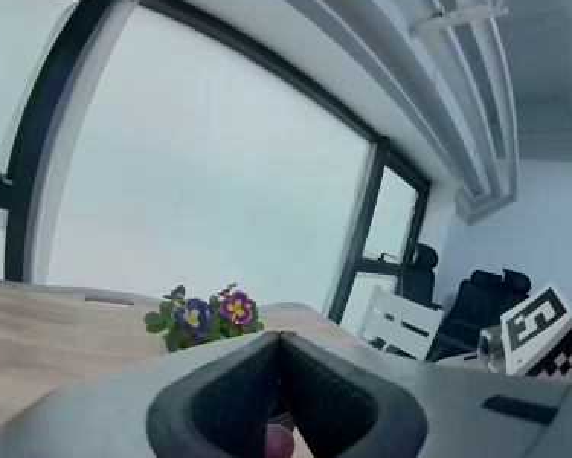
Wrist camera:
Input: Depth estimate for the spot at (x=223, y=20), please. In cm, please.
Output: 73.5
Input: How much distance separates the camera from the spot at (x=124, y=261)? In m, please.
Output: 0.773
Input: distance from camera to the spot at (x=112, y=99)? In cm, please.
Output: 63.5
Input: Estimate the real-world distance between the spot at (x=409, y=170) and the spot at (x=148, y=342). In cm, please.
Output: 198.3
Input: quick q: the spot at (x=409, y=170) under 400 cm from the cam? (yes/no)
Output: Yes
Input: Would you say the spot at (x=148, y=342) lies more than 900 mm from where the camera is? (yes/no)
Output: No
